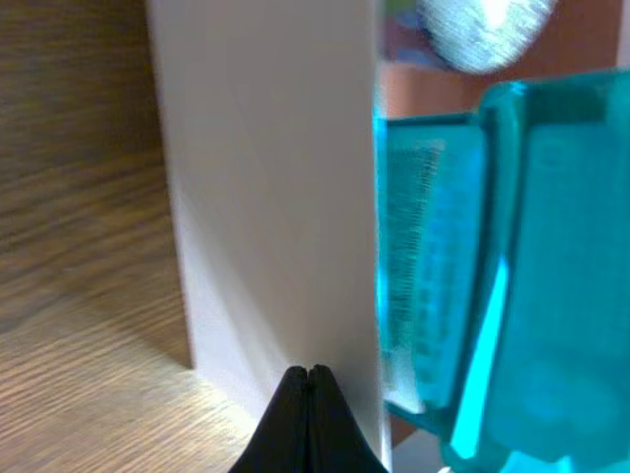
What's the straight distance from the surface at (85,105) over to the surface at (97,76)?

Approximately 1.0 centimetres.

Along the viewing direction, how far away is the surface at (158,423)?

About 15.6 centimetres from the camera.

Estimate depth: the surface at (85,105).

Looks like 12.7 centimetres.

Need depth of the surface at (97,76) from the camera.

Roughly 12.8 centimetres from the viewpoint.

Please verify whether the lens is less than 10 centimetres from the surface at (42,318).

No

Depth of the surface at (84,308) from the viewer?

That's 13.4 centimetres.

